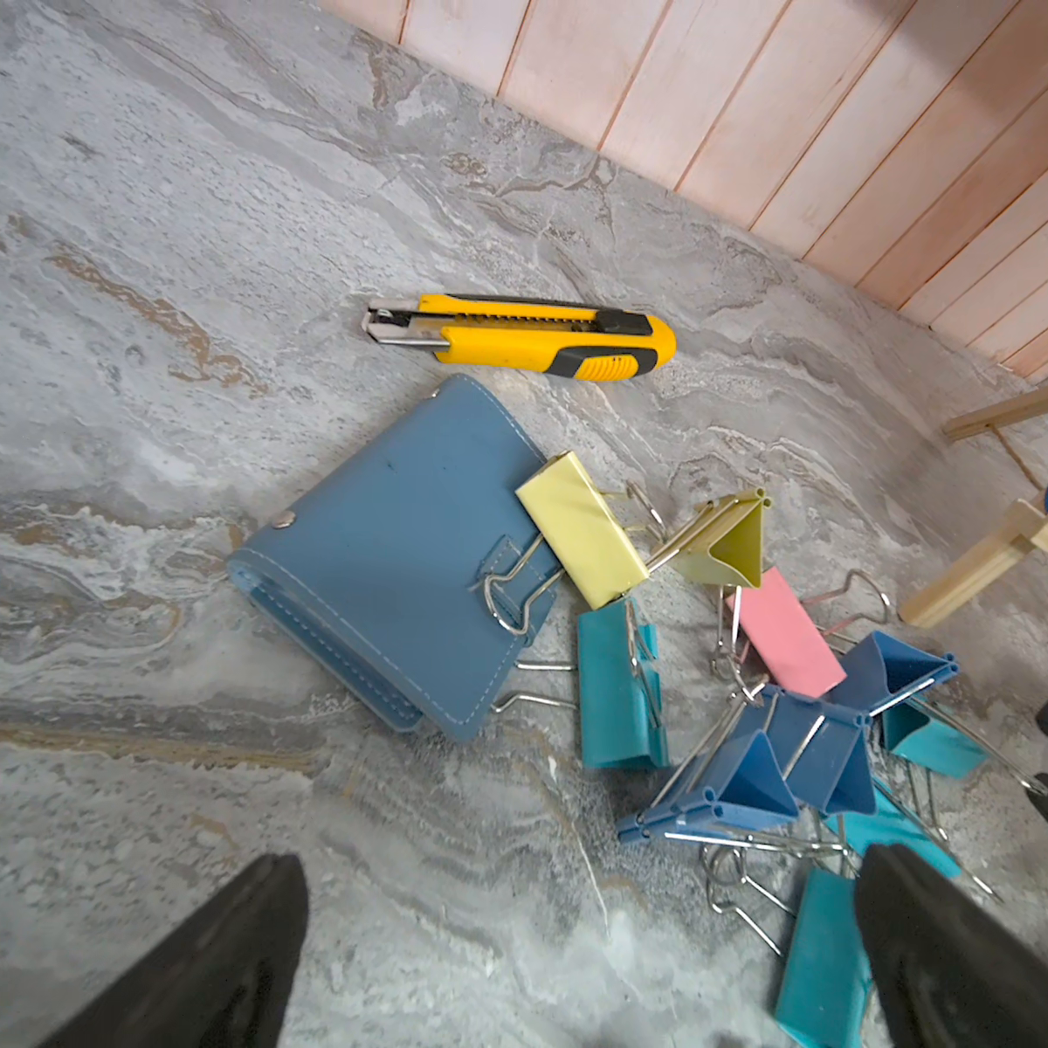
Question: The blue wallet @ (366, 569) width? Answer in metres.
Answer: About 0.101 m across.

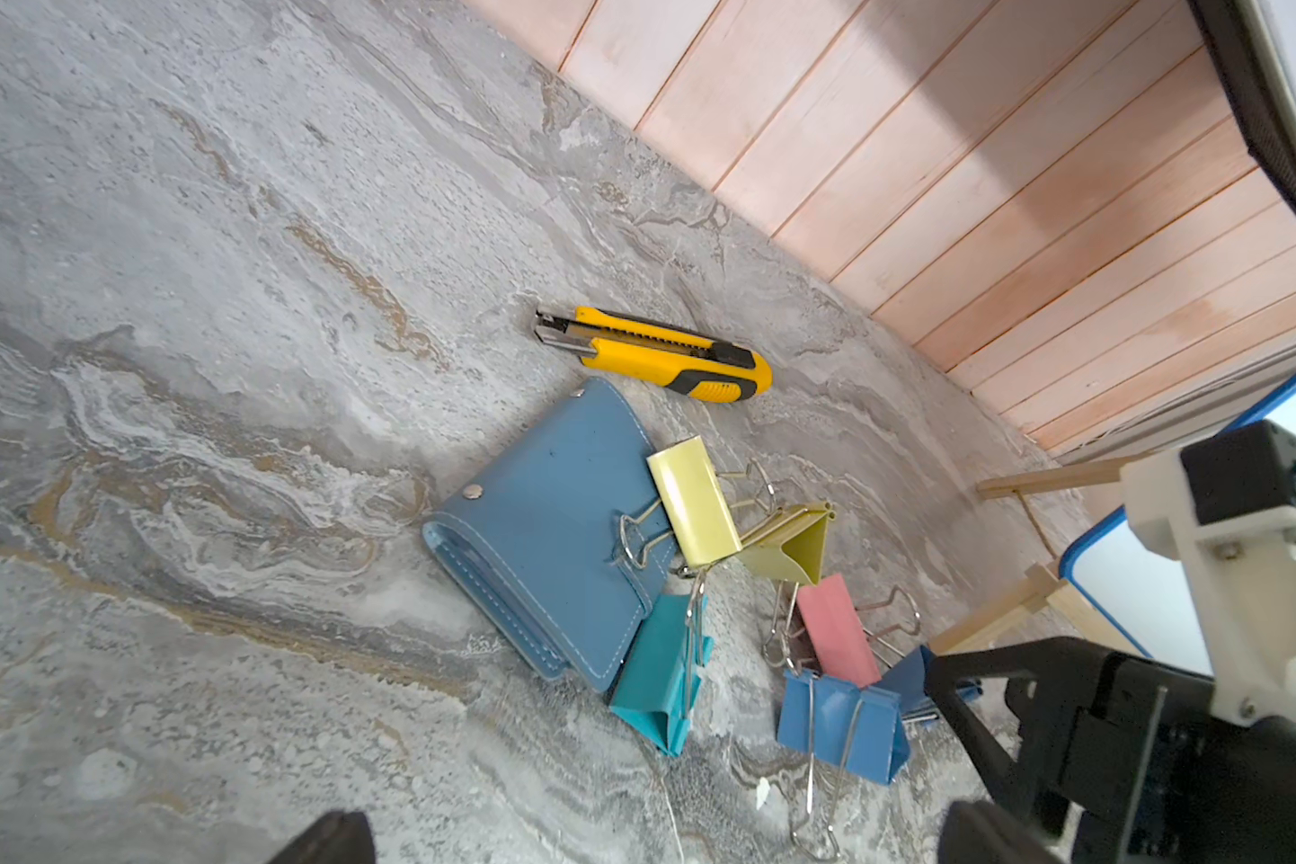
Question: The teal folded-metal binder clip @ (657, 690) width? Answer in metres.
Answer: About 0.025 m across.

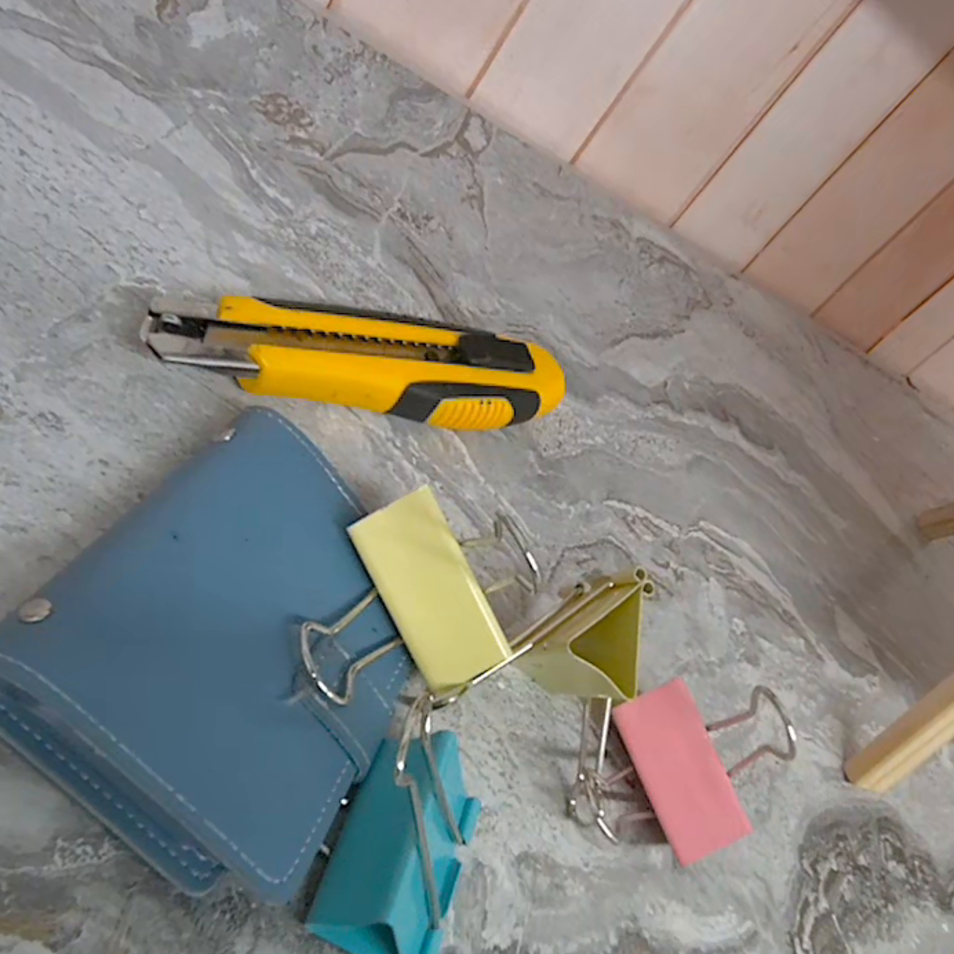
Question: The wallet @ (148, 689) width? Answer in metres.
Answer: About 0.088 m across.

